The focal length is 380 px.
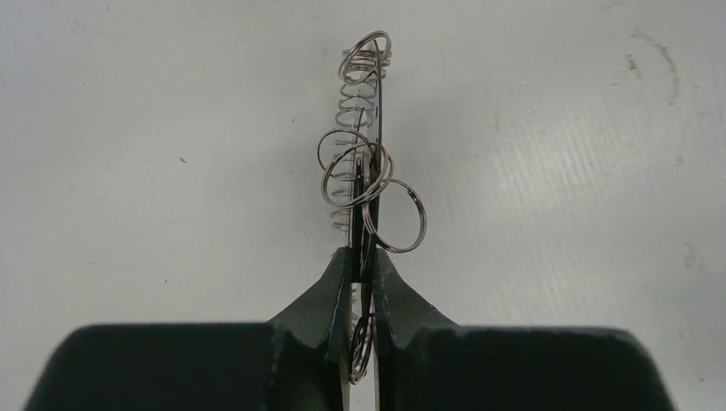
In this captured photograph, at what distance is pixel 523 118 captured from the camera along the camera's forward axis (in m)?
0.226

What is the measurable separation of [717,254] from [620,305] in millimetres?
57

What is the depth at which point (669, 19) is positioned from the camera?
202mm

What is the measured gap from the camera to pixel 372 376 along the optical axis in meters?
0.271

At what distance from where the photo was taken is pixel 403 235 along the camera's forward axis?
0.253 metres

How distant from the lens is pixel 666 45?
0.203 metres

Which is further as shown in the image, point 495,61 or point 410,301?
point 495,61

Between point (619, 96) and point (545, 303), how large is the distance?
12.9cm

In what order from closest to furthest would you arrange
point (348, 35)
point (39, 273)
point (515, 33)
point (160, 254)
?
point (515, 33) → point (348, 35) → point (160, 254) → point (39, 273)

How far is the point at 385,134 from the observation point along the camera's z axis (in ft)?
0.817

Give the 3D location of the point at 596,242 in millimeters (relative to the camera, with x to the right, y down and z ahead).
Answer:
(139, 22, 223)

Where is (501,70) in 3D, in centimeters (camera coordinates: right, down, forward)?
(8.3, -8.0, 22.6)

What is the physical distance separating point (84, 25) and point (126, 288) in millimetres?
213

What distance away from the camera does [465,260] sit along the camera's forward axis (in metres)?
0.244

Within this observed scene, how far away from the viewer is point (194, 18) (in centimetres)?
27.6

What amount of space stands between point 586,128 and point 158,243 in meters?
0.315

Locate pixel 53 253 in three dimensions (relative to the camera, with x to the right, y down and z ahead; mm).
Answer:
(-274, 42, 339)

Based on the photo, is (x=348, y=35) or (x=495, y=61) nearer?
(x=495, y=61)

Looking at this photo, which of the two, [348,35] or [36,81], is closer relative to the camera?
[348,35]

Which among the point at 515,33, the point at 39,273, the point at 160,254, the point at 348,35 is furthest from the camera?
the point at 39,273

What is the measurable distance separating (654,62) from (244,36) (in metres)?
0.253

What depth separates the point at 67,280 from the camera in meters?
0.339

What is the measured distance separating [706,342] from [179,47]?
1.285ft
